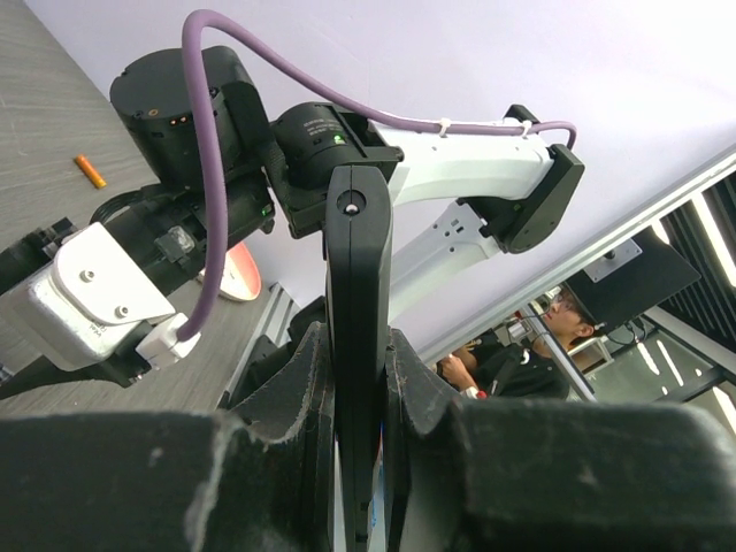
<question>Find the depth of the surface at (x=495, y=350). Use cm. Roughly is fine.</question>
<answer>158 centimeters.</answer>
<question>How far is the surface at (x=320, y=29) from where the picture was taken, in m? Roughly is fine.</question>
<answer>0.71 meters.</answer>
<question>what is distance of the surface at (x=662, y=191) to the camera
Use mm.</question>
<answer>826 millimeters.</answer>
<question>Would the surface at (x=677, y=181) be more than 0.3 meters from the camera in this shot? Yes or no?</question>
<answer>Yes.</answer>
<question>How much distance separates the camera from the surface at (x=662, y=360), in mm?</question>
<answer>4070 millimeters.</answer>
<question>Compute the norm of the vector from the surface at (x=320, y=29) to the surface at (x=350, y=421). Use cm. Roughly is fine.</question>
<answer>74 centimeters.</answer>
